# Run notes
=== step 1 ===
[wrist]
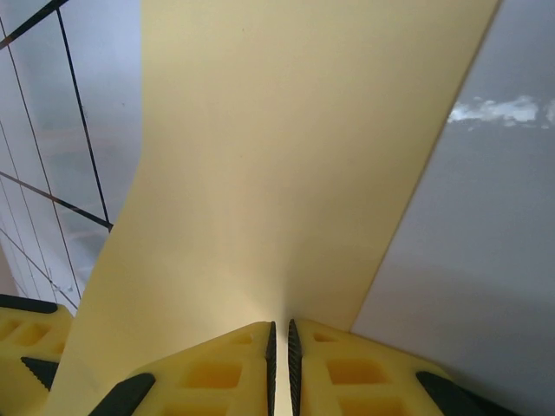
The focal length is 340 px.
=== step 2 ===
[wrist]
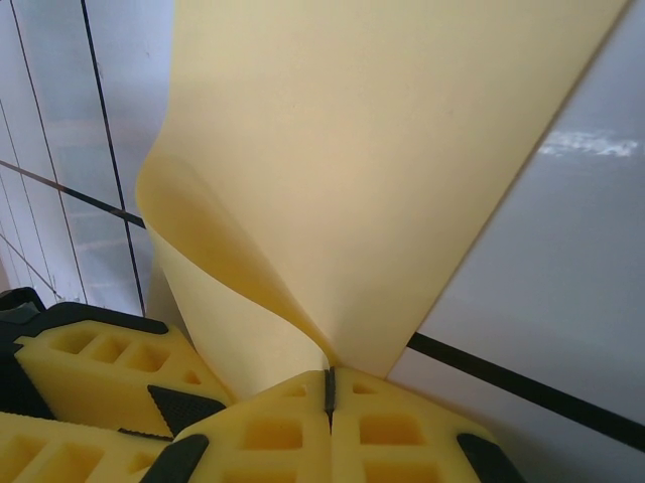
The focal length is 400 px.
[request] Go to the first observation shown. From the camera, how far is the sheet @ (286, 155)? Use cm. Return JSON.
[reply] {"answer_cm": 7.8}
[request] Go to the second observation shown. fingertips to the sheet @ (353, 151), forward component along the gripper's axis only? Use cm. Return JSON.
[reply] {"answer_cm": 0.6}
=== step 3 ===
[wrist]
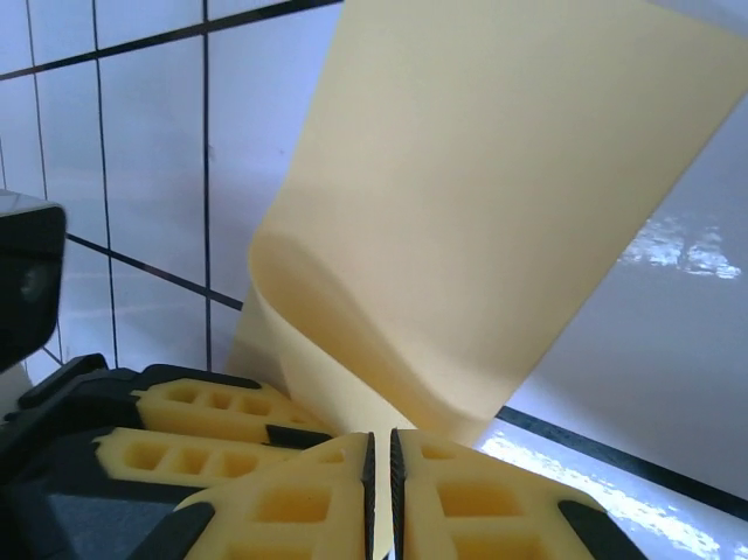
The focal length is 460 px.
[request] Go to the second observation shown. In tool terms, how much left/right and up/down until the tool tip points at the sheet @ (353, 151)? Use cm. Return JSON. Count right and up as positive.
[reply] {"right_cm": 0.4, "up_cm": 5.5}
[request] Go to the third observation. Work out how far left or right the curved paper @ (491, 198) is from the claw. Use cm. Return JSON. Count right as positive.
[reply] {"right_cm": 2.5}
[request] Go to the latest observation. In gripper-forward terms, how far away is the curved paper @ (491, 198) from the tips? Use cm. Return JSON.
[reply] {"answer_cm": 3.5}
